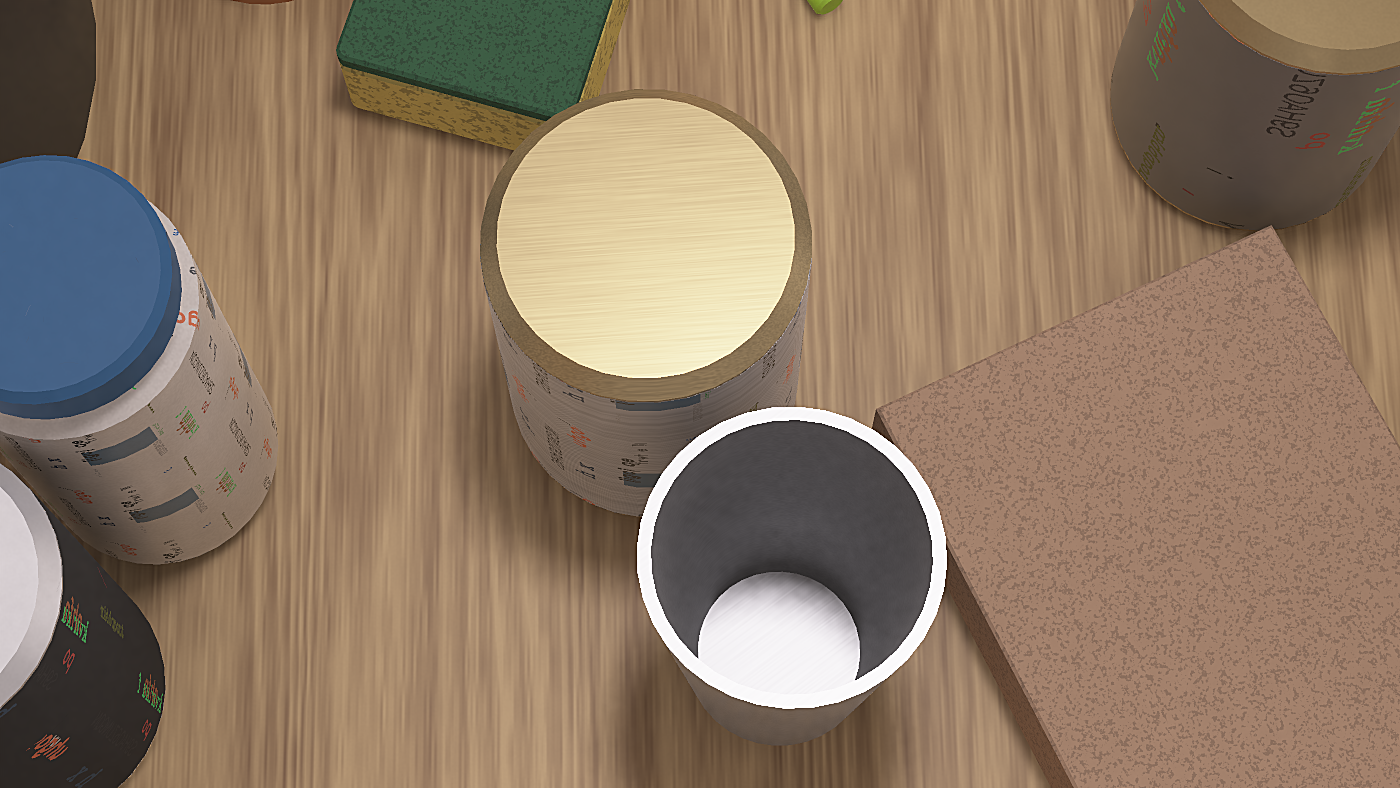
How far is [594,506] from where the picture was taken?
69.1cm

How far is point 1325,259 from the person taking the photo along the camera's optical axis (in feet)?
2.331

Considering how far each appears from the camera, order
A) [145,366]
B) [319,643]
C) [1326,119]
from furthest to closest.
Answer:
1. [319,643]
2. [1326,119]
3. [145,366]

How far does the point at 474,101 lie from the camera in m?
0.692

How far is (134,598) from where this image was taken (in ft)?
2.244

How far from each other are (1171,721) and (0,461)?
0.996ft

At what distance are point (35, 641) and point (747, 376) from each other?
16.3 cm

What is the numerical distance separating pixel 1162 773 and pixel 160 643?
9.88 inches

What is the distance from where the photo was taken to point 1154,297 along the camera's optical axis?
678 millimetres

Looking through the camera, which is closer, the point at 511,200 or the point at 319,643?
the point at 511,200

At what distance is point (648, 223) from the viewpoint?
596mm

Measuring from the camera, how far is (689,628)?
2.152ft

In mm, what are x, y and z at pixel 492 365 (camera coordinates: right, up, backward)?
(-54, 7, -702)

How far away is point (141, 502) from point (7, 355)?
3.10 inches

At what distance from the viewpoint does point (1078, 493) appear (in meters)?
0.663

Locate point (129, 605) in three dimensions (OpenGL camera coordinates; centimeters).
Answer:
(-13.7, -5.1, -64.8)

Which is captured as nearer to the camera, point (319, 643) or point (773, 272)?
point (773, 272)

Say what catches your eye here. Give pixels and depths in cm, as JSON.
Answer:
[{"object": "cup", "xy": [790, 568], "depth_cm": 67.9}, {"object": "jar", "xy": [122, 370], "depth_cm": 55.7}]
